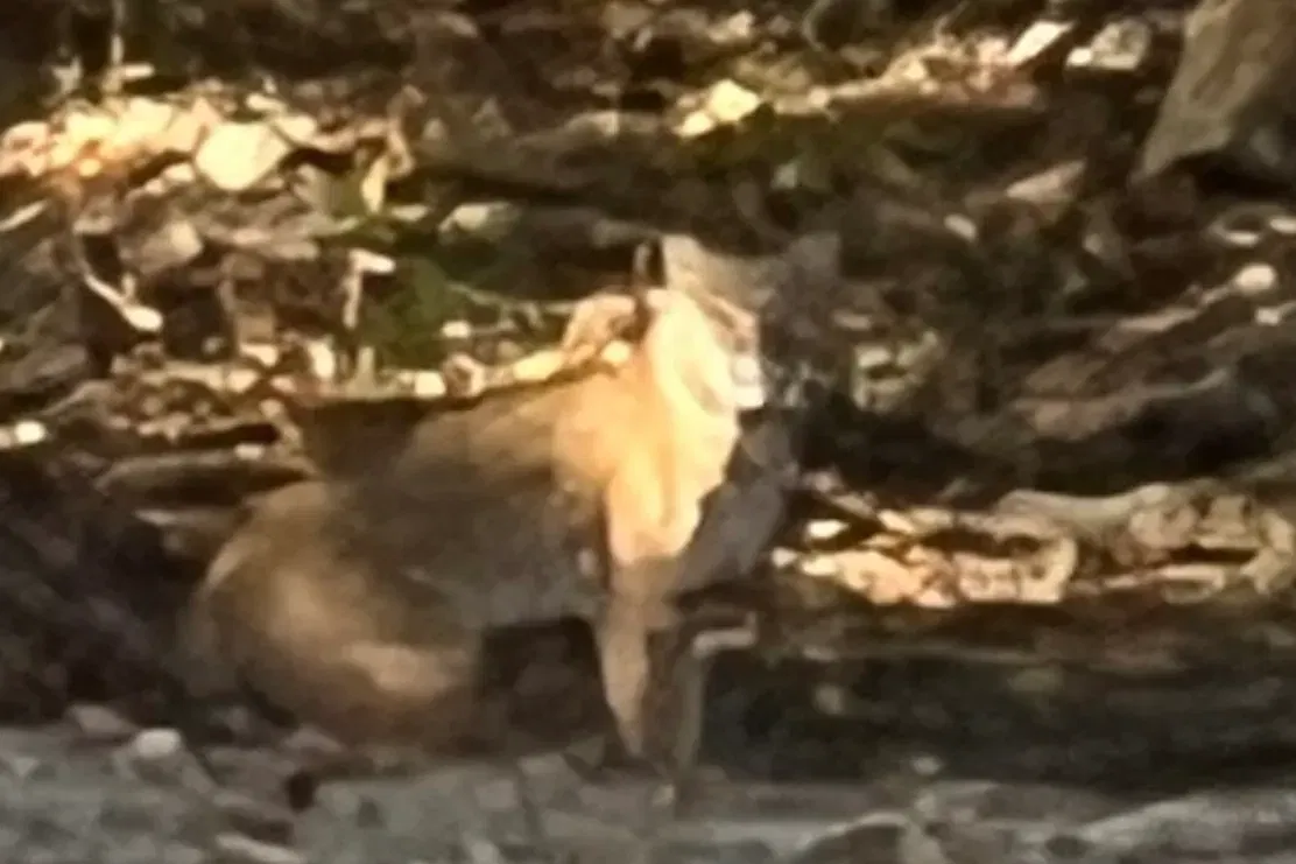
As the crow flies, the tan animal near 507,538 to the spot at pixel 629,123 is 0.5 m.
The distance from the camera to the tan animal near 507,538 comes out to 3.2 m.
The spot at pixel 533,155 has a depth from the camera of 3.1 m.
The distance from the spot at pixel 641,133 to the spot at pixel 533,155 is 0.1 m.
